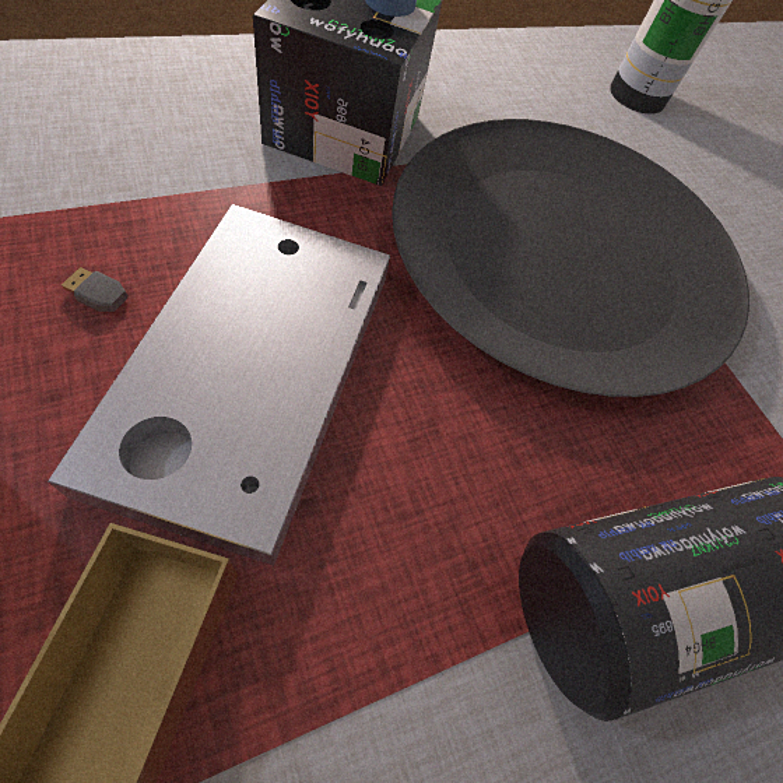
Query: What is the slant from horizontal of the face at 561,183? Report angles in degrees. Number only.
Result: 0
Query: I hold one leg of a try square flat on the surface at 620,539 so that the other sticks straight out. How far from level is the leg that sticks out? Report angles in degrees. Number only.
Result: 50
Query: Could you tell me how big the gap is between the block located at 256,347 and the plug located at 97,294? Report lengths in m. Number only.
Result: 0.029
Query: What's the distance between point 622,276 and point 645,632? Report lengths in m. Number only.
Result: 0.235
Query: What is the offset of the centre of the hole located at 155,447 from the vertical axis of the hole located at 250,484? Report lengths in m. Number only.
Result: 0.042
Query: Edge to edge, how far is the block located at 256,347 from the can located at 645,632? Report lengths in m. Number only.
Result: 0.097
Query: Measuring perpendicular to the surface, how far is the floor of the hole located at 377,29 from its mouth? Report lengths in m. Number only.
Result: 0.004
